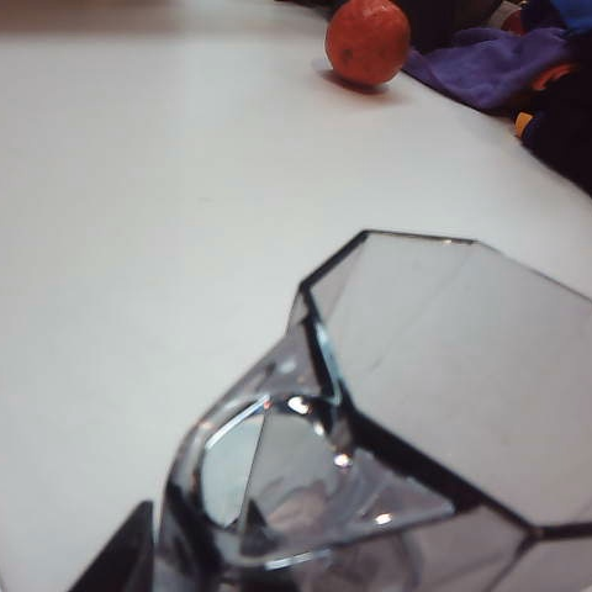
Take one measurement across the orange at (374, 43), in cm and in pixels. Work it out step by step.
Real span ≈ 7.4 cm
Opposite edges: (326, 43), (408, 43)
Apparent span = 408 - 326 = 82 px
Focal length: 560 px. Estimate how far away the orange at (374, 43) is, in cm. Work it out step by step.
Distance from the camera = focal length · real span / apparent span = 560 · 7.4 / 82 = 50.5 cm
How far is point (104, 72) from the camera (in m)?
0.420
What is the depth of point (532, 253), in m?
0.370
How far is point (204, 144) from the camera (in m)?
0.372
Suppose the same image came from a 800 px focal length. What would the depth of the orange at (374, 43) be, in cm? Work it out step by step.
Distance from the camera = focal length · real span / apparent span = 800 · 7.4 / 82 = 72.2 cm
